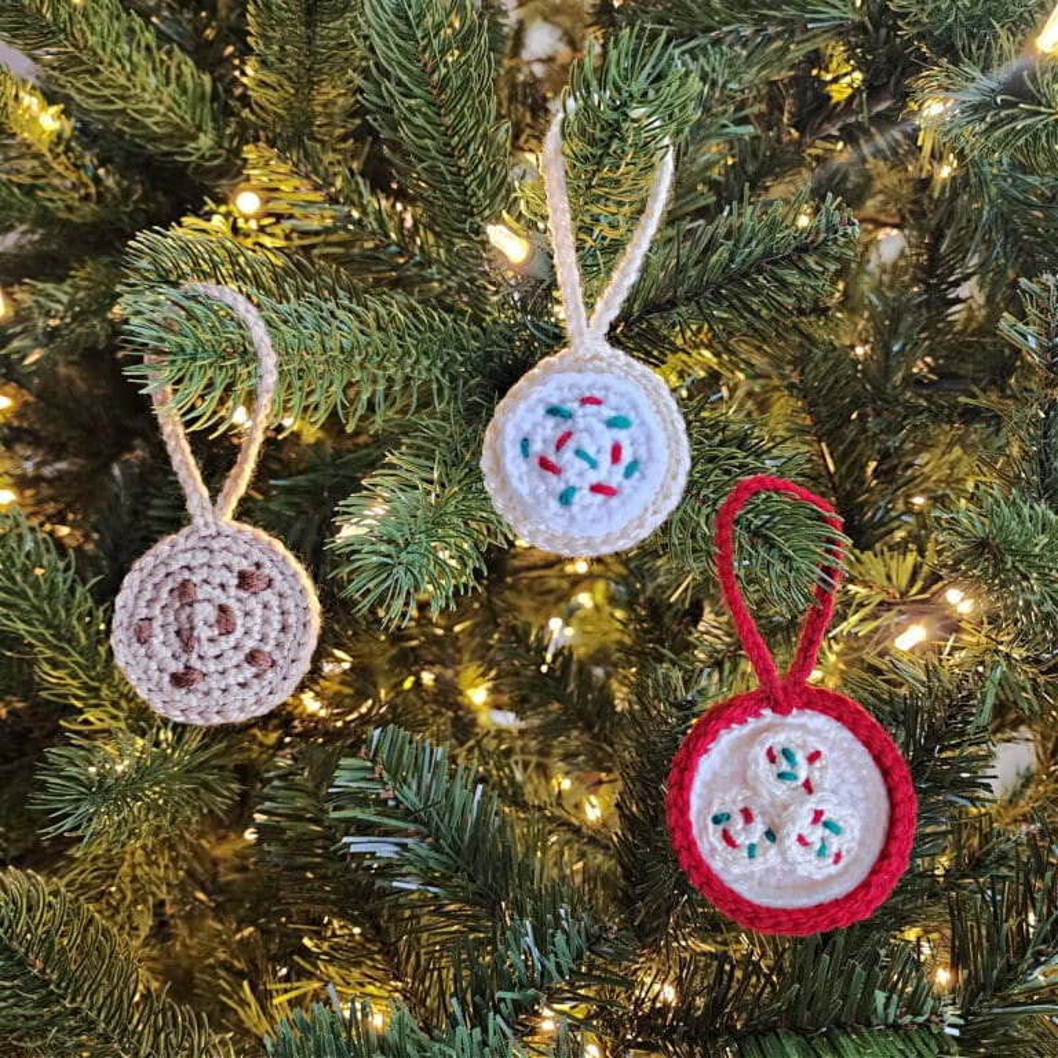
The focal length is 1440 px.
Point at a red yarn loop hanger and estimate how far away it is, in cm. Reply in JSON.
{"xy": [741, 609], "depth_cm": 43.0}
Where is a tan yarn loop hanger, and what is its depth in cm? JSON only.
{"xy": [568, 241], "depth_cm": 42.7}
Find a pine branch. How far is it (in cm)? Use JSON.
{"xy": [301, 331], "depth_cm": 42.7}
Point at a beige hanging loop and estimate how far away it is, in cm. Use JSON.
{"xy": [252, 431], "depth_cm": 44.7}
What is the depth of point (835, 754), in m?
0.425
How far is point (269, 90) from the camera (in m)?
0.496
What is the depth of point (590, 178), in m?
0.434
